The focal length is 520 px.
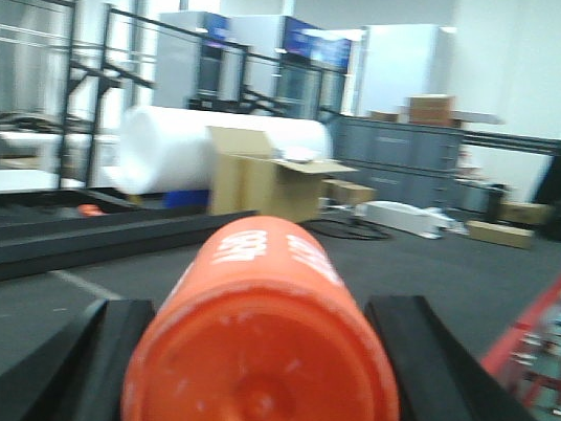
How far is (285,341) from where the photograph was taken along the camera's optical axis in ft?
0.30

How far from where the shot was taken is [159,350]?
90 mm

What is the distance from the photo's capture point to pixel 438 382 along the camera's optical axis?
3.55 inches

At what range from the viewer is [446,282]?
4.344ft

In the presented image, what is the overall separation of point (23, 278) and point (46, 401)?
102.6 cm

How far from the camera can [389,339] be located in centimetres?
10.0

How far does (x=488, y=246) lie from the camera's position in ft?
6.13

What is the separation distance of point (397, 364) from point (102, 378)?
0.05m

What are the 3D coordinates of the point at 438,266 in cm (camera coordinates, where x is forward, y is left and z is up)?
(148.0, -43.8, -15.5)

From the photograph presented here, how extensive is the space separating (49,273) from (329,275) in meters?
1.04

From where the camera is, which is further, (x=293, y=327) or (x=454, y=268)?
(x=454, y=268)

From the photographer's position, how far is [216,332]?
0.298ft

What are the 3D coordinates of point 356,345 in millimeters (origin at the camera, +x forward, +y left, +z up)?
(91, -13, -23)

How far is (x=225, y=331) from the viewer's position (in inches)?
3.59

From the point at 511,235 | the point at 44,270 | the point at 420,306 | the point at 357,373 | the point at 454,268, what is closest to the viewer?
the point at 357,373

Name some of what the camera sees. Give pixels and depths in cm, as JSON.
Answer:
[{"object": "orange cylinder", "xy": [263, 342], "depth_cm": 9.2}]

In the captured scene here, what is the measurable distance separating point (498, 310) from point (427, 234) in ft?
2.46
